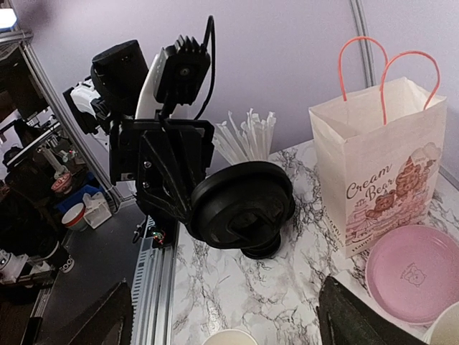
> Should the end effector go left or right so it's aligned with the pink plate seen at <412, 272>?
right
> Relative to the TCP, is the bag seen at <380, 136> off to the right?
yes
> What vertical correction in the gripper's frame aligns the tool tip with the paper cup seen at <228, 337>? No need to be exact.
10 inches down
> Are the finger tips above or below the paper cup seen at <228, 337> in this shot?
above
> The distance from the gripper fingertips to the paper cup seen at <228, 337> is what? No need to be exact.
11 inches
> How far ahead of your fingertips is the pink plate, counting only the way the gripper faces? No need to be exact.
6 inches
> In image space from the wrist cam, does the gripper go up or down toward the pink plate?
down
